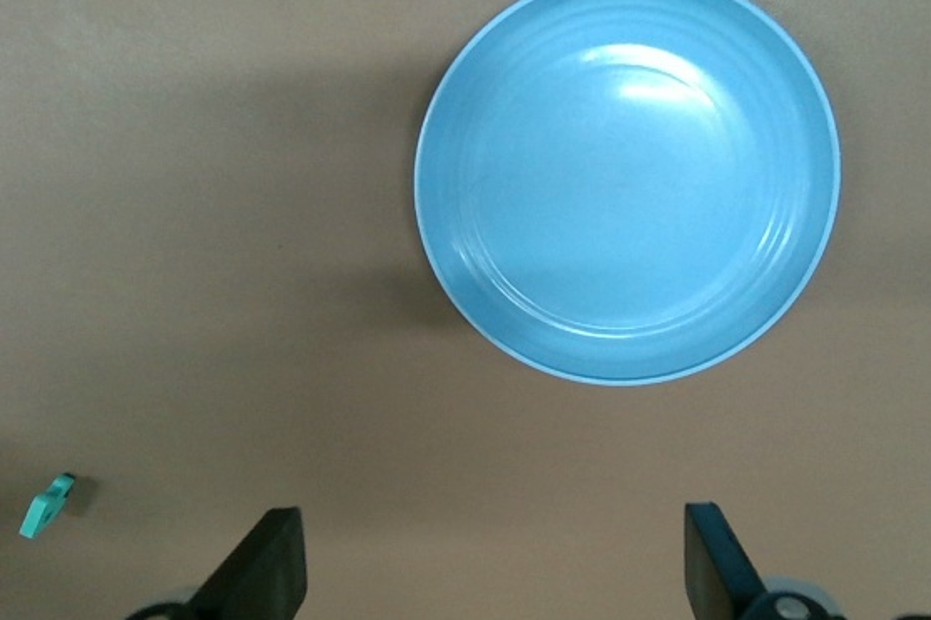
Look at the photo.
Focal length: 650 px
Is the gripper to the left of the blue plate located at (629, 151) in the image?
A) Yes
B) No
A
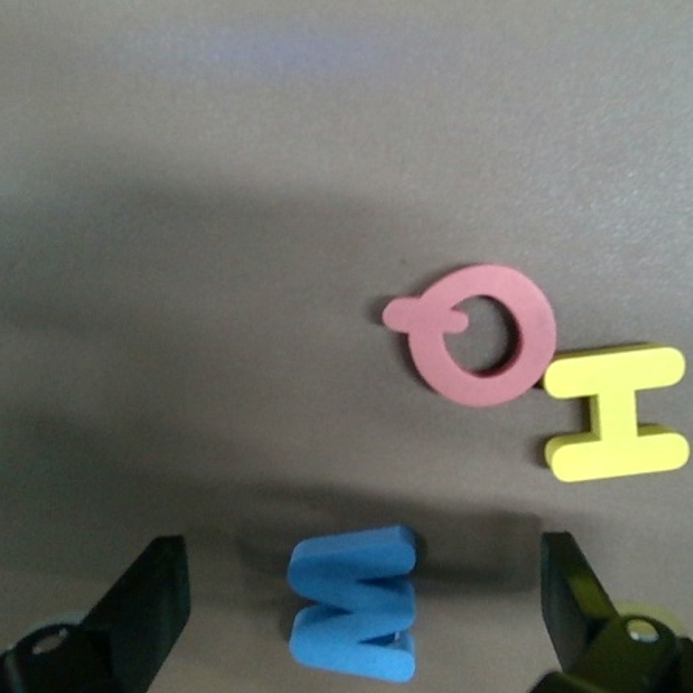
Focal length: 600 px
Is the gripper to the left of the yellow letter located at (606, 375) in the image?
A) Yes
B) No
A
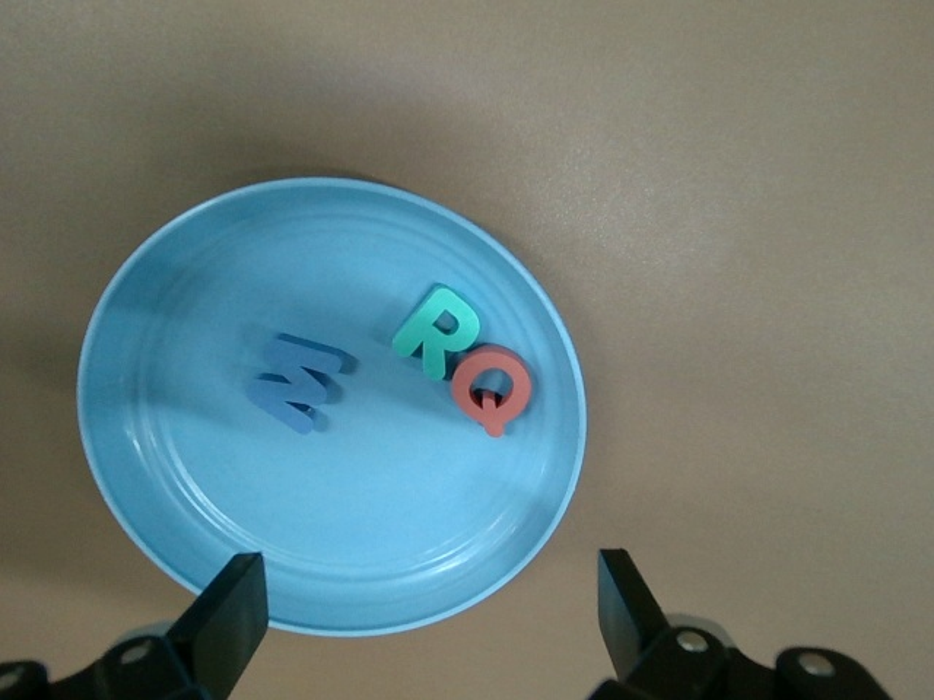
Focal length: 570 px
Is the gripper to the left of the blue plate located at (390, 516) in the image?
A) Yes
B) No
B
